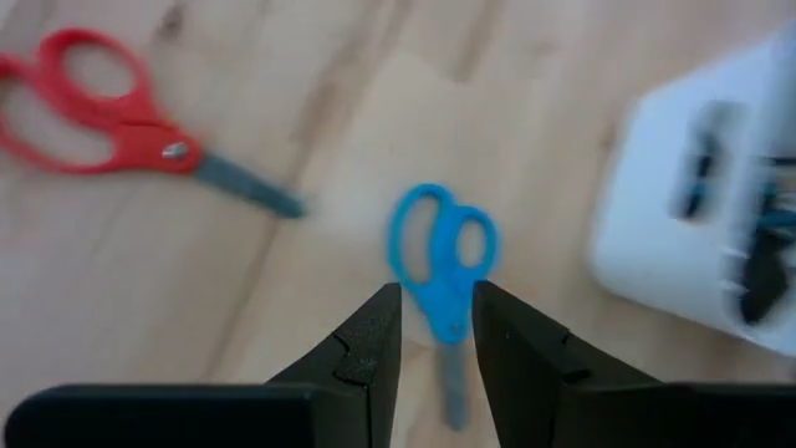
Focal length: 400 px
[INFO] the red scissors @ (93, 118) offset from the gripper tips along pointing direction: 6.1 centimeters
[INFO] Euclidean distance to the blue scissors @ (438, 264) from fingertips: 9.1 centimeters
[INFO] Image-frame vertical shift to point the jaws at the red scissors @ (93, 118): up
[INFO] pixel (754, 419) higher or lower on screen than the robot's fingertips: lower
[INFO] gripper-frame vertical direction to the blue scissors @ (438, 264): down
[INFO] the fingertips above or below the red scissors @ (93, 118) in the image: below
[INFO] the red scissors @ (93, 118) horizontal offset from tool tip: left by 12.9 centimeters
